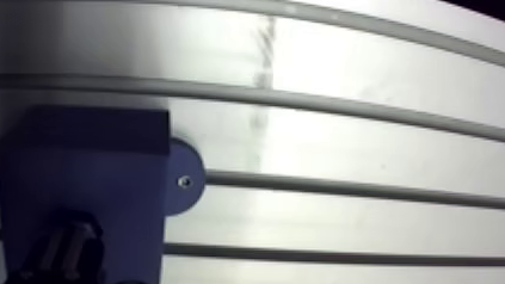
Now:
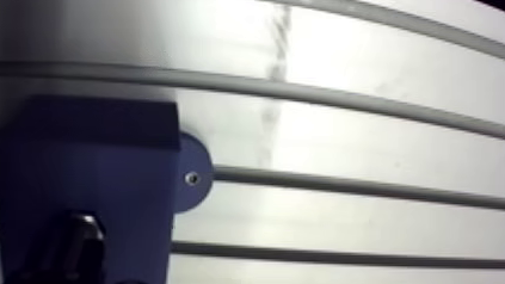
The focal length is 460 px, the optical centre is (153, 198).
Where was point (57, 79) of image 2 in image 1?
[57, 90]
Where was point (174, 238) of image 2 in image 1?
[167, 239]
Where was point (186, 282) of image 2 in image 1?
[182, 282]
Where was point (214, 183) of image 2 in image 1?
[206, 186]
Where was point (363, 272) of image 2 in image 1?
[354, 271]
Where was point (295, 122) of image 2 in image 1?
[283, 127]
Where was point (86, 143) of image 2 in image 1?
[82, 151]
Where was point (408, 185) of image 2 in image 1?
[396, 186]
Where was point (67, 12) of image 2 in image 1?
[64, 27]
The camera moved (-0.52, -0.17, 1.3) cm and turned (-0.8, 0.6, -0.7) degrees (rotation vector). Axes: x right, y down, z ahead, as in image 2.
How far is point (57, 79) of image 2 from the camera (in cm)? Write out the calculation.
Same point in image 1: (57, 90)
Lens distortion: too large to triangulate
Depth: about 22.7 cm
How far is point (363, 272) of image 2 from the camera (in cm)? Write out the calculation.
Same point in image 1: (354, 271)
Lens distortion: too large to triangulate
Depth: about 27.7 cm
